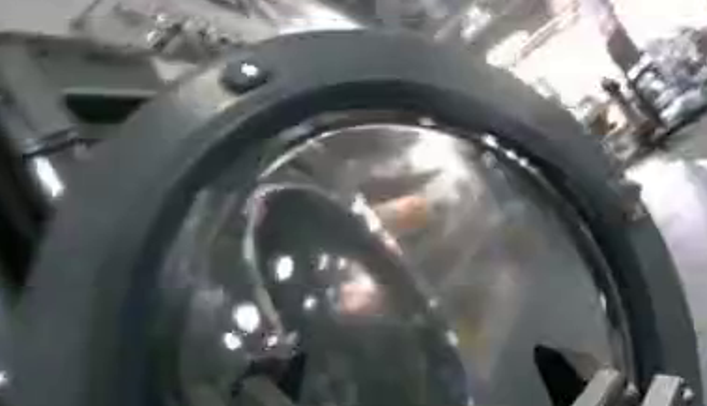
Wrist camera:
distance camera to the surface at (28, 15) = 1.98 m.
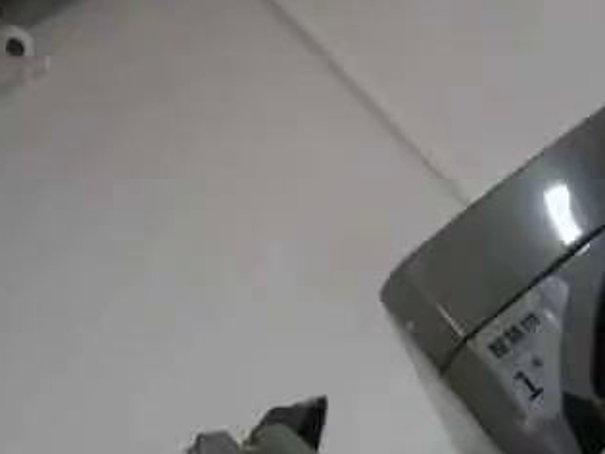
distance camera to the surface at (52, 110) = 2.41 m.
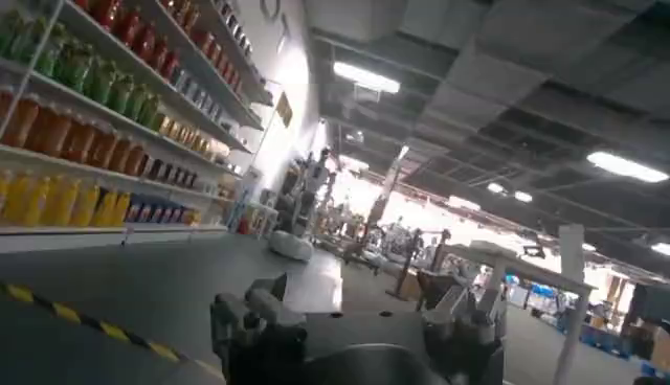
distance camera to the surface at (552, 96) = 4.61 m.
